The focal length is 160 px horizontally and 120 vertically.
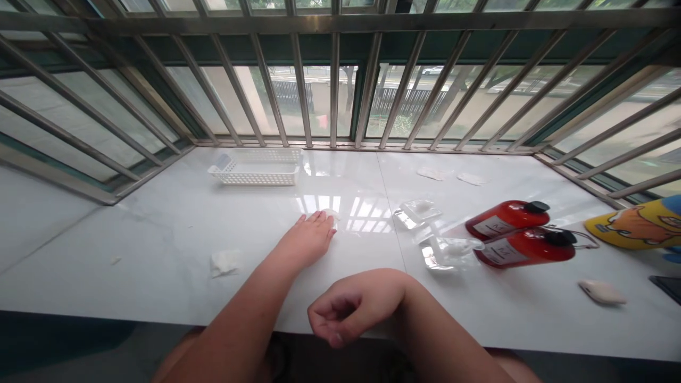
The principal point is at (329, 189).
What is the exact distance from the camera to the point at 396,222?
42.3cm

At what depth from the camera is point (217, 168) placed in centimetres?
50.5

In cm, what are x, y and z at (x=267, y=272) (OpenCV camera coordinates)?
(-9.5, 16.7, 25.0)

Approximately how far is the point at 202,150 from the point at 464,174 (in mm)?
1015

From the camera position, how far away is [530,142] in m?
0.645

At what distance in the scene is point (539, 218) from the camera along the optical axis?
296mm

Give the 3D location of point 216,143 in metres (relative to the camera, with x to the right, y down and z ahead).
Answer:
(-0.481, -0.257, 0.696)

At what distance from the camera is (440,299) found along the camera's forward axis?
305mm

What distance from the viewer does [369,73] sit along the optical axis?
1.459 feet

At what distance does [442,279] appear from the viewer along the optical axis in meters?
0.323

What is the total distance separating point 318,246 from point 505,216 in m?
0.373

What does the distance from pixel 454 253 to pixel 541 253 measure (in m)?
0.116

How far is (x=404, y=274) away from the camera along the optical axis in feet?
0.825

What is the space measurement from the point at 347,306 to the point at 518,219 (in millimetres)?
369

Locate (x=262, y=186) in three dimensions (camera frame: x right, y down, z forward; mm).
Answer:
(-212, -11, 518)

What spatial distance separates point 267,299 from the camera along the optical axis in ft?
0.771
